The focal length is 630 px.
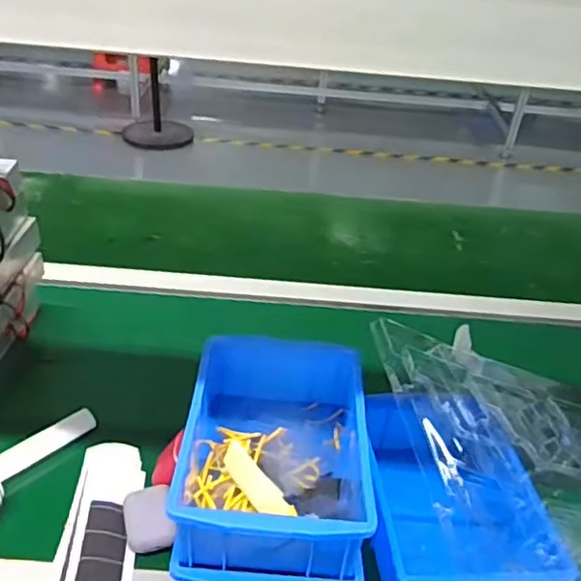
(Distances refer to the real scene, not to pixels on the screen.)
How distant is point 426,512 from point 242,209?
694 mm

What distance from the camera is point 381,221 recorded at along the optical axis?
1.119m

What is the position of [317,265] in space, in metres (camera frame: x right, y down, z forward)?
(0.040, -0.036, 0.984)

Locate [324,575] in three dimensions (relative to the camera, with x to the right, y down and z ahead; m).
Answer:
(0.024, 0.194, 0.416)

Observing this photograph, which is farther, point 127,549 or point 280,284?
point 280,284

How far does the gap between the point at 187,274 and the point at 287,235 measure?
184 mm

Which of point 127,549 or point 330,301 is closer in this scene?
point 127,549

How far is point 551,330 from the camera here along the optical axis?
773 millimetres

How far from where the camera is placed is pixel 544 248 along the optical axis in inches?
41.51

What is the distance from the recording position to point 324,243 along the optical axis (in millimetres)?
1034

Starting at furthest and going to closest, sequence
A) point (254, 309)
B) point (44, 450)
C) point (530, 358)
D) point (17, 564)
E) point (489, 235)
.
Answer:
point (489, 235) → point (254, 309) → point (530, 358) → point (44, 450) → point (17, 564)

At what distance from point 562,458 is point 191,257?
601 mm

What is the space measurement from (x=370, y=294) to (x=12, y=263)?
479 mm

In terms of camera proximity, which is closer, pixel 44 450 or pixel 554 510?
pixel 554 510

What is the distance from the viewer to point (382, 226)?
1.100 meters

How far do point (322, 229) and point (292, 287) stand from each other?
6.54 inches

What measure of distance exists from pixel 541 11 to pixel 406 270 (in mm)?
693

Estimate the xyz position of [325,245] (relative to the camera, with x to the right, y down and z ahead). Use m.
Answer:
(0.056, -0.070, 1.029)

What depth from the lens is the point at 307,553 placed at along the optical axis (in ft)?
1.324

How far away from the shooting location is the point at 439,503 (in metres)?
0.537

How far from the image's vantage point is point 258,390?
561 millimetres

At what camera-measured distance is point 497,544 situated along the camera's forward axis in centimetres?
48.8

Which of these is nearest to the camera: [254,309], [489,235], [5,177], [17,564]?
[17,564]
